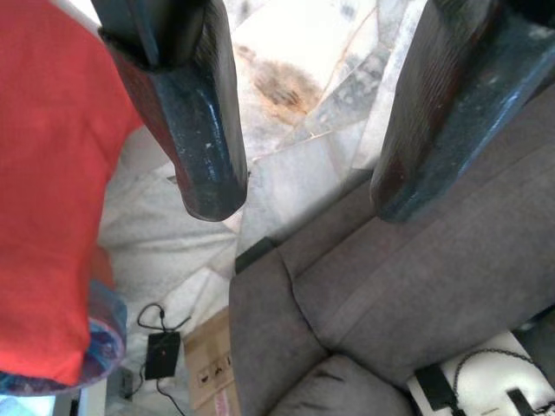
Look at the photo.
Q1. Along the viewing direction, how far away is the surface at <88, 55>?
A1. approx. 55.1 centimeters

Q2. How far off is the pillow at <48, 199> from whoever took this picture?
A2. approx. 41.4 centimeters

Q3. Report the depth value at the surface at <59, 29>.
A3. approx. 52.5 centimeters

